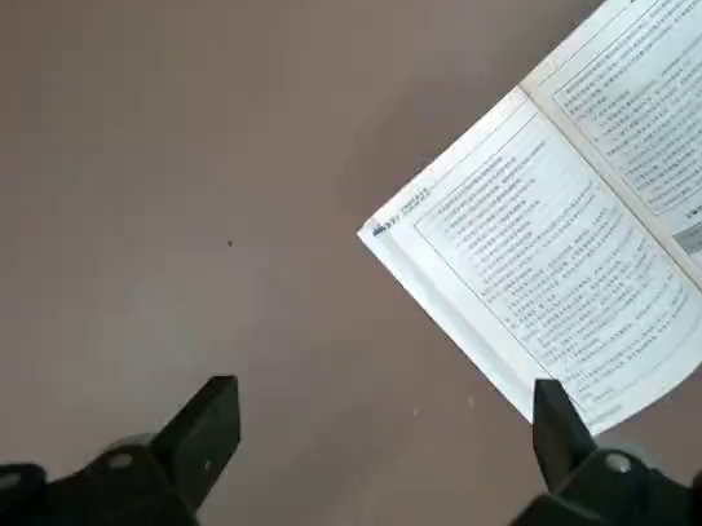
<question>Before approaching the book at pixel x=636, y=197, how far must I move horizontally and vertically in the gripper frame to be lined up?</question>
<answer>16.7 cm to the right, 4.2 cm up</answer>
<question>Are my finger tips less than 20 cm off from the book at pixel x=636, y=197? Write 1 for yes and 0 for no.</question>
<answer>0</answer>
